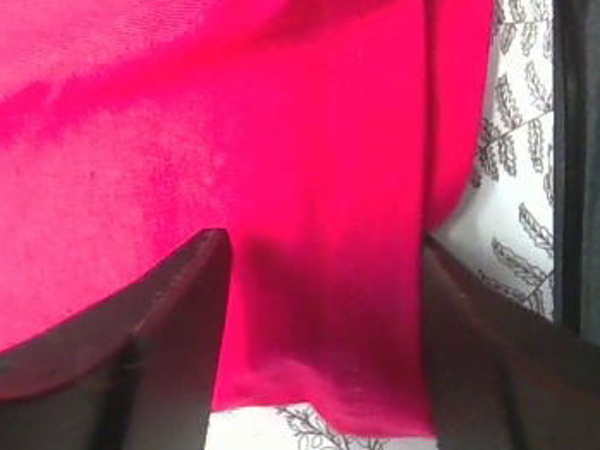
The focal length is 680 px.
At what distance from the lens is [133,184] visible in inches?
6.51

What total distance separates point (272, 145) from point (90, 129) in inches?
1.87

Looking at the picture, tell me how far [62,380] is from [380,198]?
0.290 feet

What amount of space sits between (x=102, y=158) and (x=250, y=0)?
57 millimetres

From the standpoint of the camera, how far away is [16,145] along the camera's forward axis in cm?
17.3

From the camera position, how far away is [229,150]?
155mm

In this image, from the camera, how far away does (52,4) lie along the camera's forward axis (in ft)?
0.527

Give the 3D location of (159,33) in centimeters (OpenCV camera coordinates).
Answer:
(-3.1, -4.2, 14.7)

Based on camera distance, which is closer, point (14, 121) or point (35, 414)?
point (35, 414)

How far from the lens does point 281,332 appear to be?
0.160 meters

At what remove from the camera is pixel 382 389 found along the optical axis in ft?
0.508

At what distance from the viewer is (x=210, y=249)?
0.132 metres

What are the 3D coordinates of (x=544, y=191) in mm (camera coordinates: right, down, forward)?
(52, -7, 141)

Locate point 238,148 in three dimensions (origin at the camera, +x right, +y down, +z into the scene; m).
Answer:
(-0.014, -0.018, 0.154)

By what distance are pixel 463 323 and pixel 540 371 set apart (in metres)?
0.022

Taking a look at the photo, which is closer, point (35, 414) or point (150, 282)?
point (35, 414)

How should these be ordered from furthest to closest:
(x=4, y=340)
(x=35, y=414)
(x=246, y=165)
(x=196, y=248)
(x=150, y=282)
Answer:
1. (x=4, y=340)
2. (x=246, y=165)
3. (x=196, y=248)
4. (x=150, y=282)
5. (x=35, y=414)

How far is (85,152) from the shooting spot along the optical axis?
0.551 feet

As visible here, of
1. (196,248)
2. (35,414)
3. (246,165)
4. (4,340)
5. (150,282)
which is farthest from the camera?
(4,340)

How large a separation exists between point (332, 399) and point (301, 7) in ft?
0.290

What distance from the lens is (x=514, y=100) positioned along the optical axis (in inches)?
5.45

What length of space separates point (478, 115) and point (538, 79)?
0.56 inches

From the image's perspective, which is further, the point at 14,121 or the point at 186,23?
the point at 14,121
